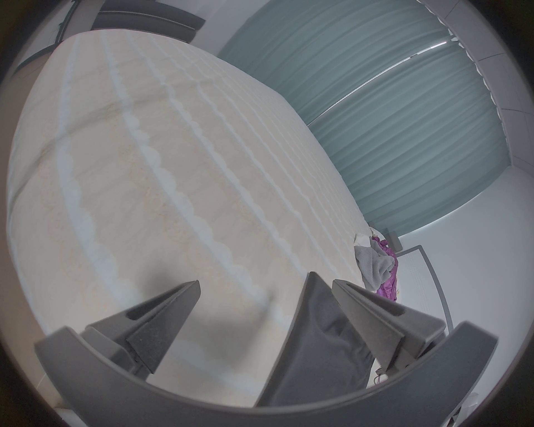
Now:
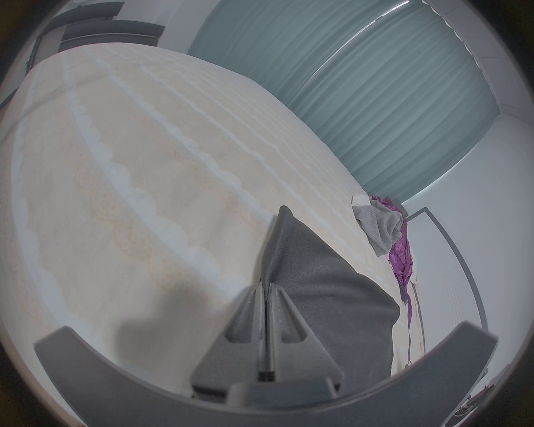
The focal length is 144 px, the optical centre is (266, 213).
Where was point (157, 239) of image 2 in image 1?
[255, 299]
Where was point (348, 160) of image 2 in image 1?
[356, 188]
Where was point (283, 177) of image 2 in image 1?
[312, 233]
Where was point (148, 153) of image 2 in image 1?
[236, 226]
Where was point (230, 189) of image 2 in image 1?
[286, 254]
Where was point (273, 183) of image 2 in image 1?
[307, 241]
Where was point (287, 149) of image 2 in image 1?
[315, 197]
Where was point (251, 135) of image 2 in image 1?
[293, 190]
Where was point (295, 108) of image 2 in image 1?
[316, 129]
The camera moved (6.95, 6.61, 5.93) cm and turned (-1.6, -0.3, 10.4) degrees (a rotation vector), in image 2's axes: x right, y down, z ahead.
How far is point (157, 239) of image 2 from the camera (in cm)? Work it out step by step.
Same point in image 1: (255, 299)
Lens distortion: too large to triangulate
Depth by eye ≈ 7.2 cm
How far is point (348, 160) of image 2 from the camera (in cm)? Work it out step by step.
Same point in image 1: (356, 188)
Lens distortion: too large to triangulate
Depth by eye ≈ 134.6 cm
